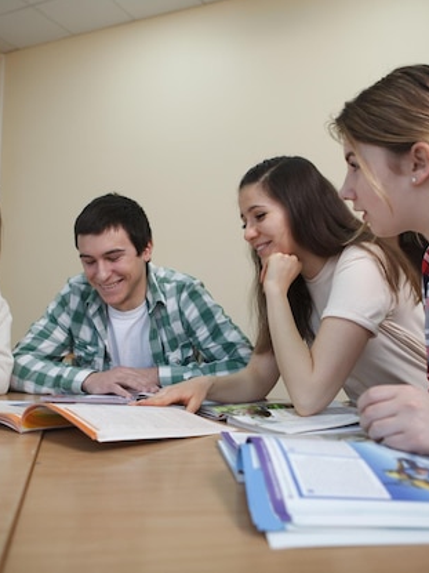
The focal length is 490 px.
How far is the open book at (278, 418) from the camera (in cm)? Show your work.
Edges: (202, 416), (358, 417)
Actual span ≈ 30.3 cm
Apparent span = √((358 − 202)² + (417 − 416)²) = 156 px
Depth = focal length × actual span / apparent span = 490 × 30.3 / 156 = 95.2 cm
